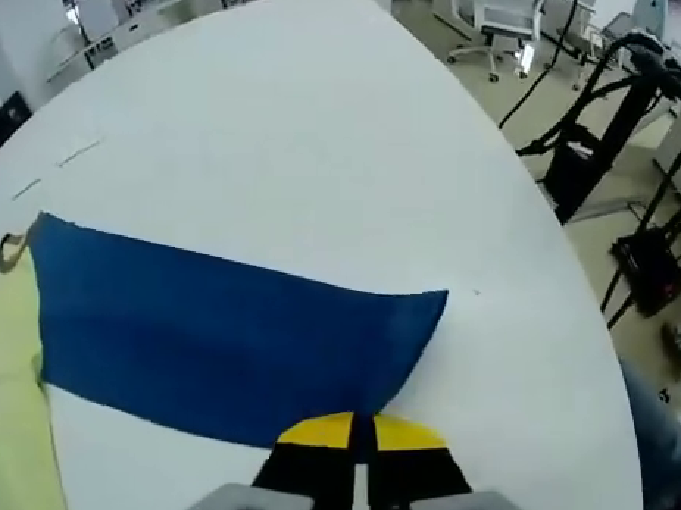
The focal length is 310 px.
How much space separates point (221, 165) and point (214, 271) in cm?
10.0

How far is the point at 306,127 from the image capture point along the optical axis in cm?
23.1

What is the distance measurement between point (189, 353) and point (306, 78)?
0.846 feet

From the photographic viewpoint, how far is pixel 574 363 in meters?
0.133

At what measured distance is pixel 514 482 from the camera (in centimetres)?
10.9

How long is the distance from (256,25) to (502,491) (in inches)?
22.28

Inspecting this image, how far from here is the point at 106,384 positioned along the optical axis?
13.8 cm

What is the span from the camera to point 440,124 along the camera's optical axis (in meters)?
0.222

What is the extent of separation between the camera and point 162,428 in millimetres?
137

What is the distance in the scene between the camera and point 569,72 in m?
1.934

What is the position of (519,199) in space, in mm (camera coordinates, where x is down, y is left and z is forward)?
(-40, -123, 186)

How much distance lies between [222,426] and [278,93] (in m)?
0.269

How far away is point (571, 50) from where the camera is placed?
2.115 m

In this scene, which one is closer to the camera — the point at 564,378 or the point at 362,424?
the point at 362,424

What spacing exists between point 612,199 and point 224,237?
1.878 m

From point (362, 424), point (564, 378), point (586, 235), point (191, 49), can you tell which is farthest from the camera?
point (586, 235)

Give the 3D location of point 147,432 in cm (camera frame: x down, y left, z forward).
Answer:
(10.4, 11.8, 13.7)

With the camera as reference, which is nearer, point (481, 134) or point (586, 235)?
point (481, 134)

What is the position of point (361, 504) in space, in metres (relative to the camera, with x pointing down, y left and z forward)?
(0.117, -0.008, 0.111)

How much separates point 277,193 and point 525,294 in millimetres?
169

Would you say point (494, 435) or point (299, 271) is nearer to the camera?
point (494, 435)

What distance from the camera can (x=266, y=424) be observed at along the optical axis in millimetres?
128

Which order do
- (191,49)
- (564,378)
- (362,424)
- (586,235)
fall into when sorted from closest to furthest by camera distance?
(362,424)
(564,378)
(191,49)
(586,235)
